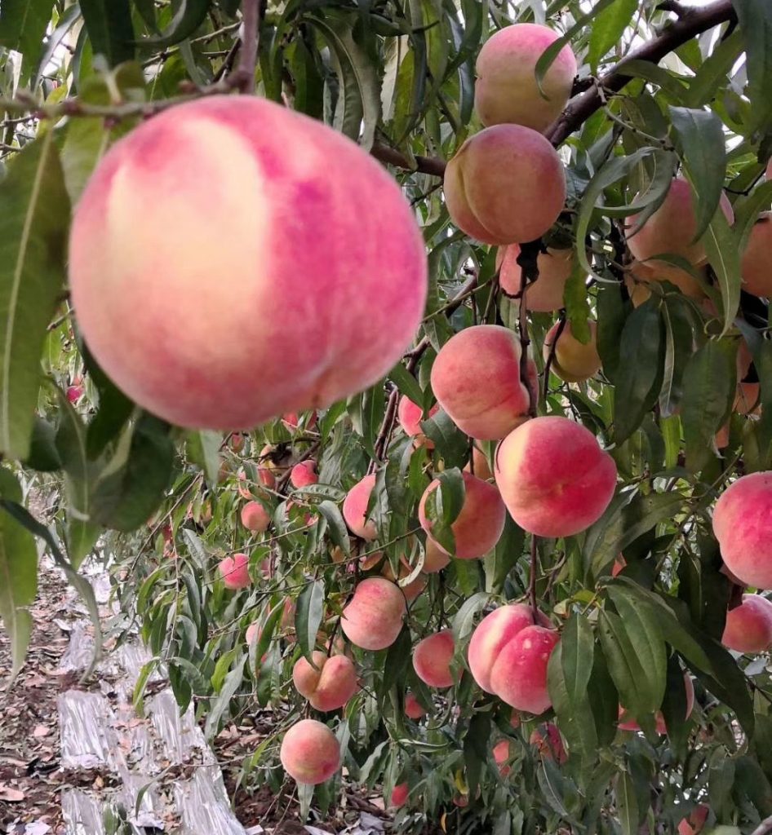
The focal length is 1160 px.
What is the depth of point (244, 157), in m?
0.27
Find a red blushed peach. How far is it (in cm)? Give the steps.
Pixel: (242, 258)
Edges: (69, 245), (425, 285)
Span in pixels = √((425 − 69)² + (285 − 245)²) = 358 px
True span ≈ 8.3 cm
Distance from the camera = focal length × true span / span in pixels = 1160 × 8.3 / 358 = 26.9 cm
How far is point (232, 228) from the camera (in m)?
0.26
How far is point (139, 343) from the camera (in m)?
0.27
